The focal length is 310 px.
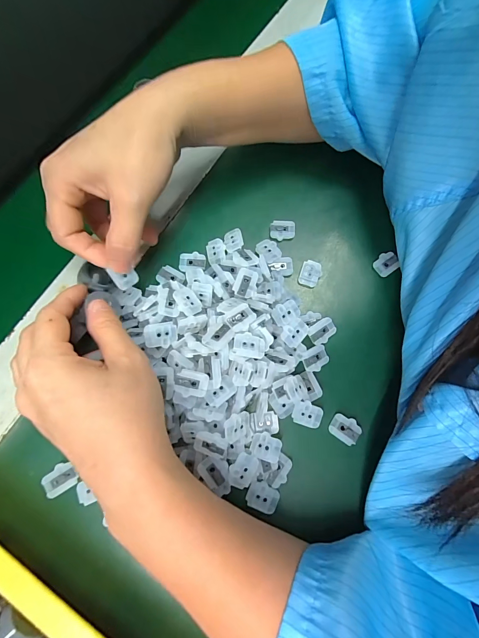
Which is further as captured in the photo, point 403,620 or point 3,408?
point 3,408

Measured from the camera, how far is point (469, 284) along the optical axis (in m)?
0.161

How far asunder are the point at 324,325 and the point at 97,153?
0.189m

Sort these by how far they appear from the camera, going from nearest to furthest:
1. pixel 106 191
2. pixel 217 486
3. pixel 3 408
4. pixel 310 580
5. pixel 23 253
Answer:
pixel 310 580
pixel 106 191
pixel 217 486
pixel 3 408
pixel 23 253

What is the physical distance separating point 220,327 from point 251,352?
0.027 meters

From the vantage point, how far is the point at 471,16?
5.95 inches

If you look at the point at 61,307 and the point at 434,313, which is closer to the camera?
the point at 434,313

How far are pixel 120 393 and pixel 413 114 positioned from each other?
0.248 m

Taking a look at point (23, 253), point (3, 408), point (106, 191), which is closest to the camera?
point (106, 191)

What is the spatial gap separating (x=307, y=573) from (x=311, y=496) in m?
0.059

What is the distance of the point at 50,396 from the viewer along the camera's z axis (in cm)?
17.3

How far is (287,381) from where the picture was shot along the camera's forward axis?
0.228 meters

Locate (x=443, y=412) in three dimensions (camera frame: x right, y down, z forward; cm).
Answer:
(10.7, 4.8, 16.3)

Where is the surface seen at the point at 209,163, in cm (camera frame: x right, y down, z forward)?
(-2.6, -14.4, 28.0)

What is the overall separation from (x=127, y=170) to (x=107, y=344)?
4.13 inches

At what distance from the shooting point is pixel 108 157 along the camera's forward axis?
0.587 ft

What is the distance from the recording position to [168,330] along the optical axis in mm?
222

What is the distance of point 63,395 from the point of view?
0.173 metres

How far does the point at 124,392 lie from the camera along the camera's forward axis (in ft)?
0.592

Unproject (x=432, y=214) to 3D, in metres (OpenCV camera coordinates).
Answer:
(0.130, -0.071, 0.199)

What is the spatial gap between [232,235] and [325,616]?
9.45 inches

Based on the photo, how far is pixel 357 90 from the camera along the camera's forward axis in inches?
8.31

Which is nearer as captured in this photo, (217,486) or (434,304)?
(434,304)
